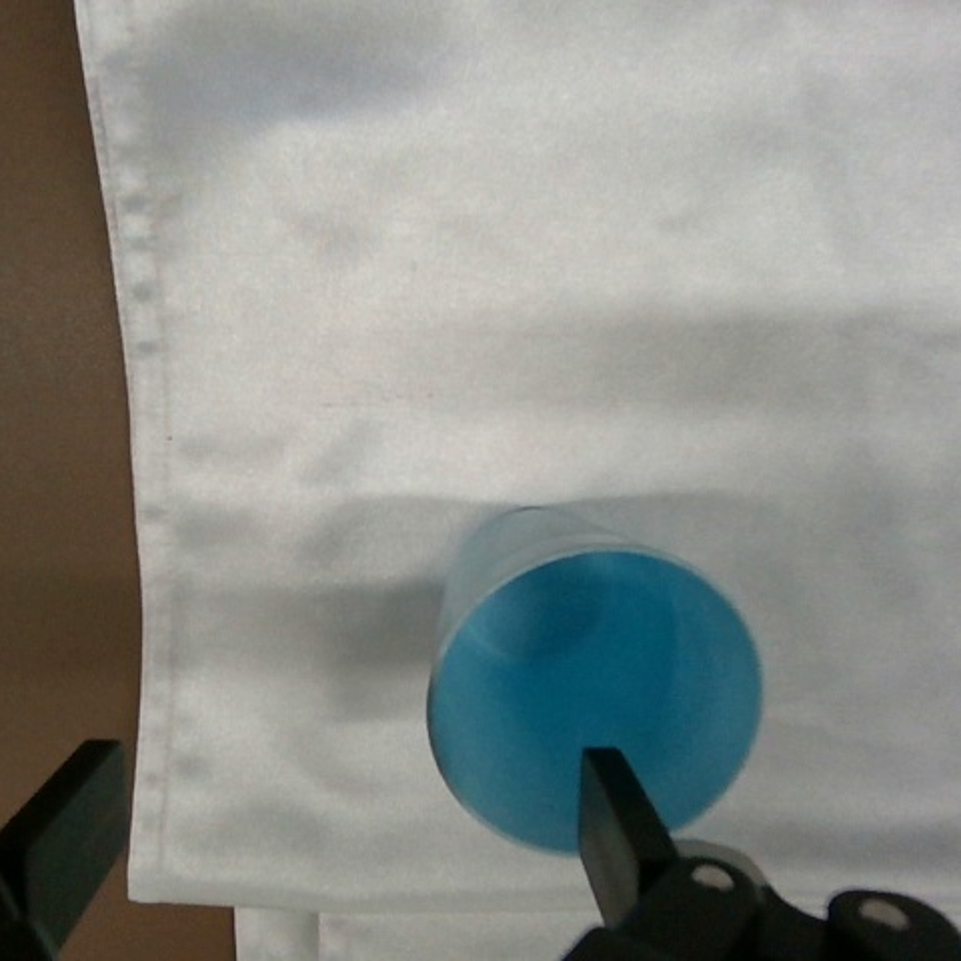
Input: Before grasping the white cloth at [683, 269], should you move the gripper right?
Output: yes
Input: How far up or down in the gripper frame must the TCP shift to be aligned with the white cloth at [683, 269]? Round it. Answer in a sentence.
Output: For the arm to point straight at the white cloth at [683, 269], its up/down shift in the gripper's own frame is 12 centimetres up.
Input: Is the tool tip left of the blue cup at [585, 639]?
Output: yes
